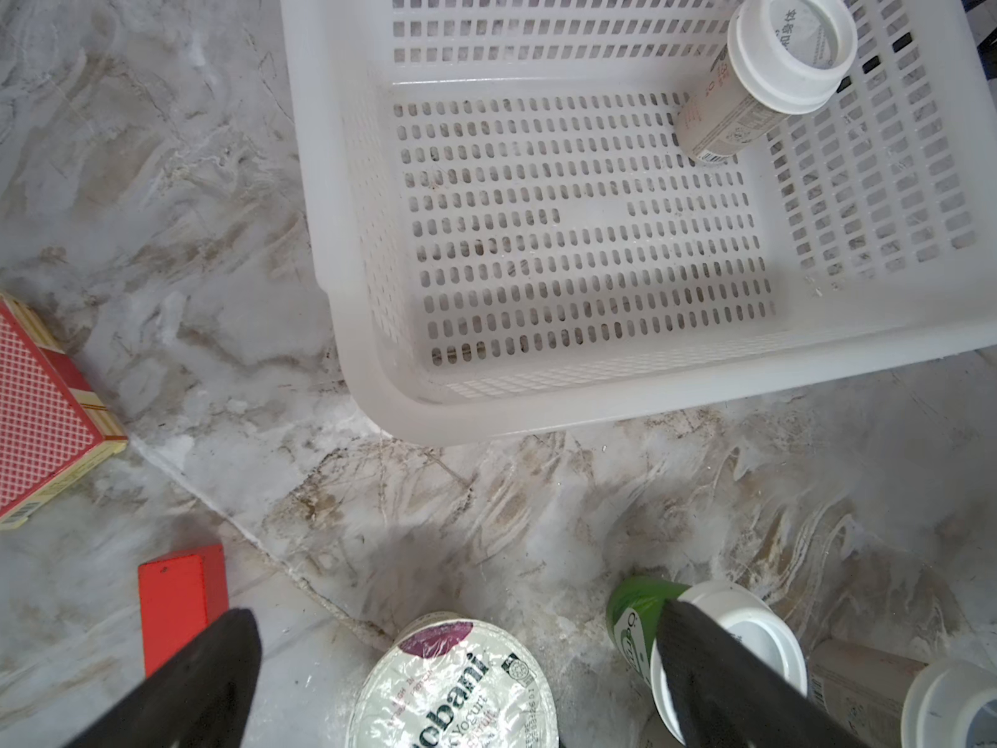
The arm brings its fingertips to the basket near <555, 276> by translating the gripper 6.2 centimeters to the right, 2.5 centimeters up and 21.0 centimeters forward.
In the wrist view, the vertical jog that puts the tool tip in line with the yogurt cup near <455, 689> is 10.8 centimeters down.
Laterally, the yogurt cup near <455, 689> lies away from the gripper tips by 0.2 centimeters to the left.
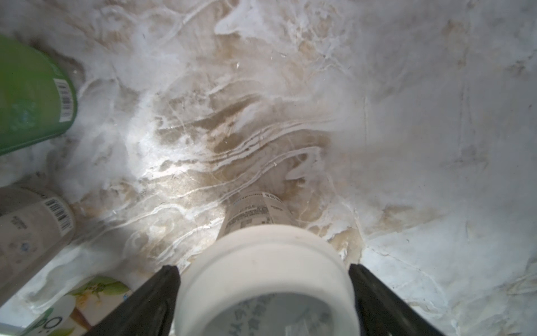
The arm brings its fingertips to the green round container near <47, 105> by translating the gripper 10.6 centimeters to the left, 7.2 centimeters up and 3.0 centimeters forward.
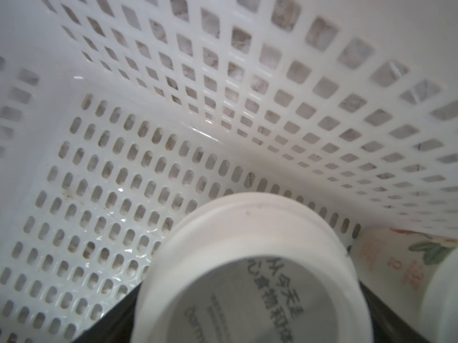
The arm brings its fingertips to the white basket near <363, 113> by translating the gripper 3.9 centimeters to the right, 7.4 centimeters up and 0.7 centimeters forward.
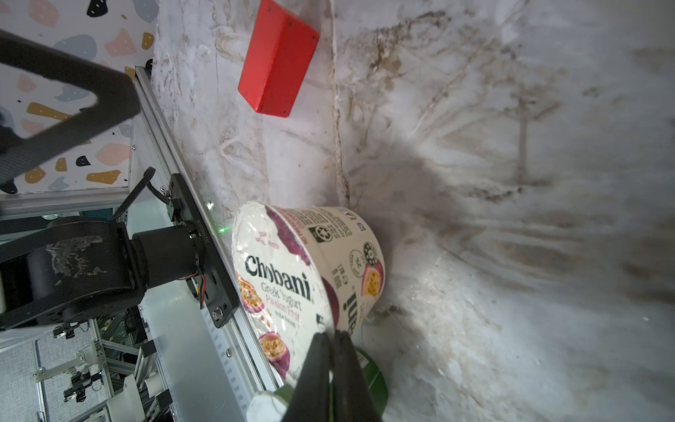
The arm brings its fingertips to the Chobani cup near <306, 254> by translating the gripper 1.1 centimeters to the left, 3.3 centimeters up and 1.2 centimeters forward.
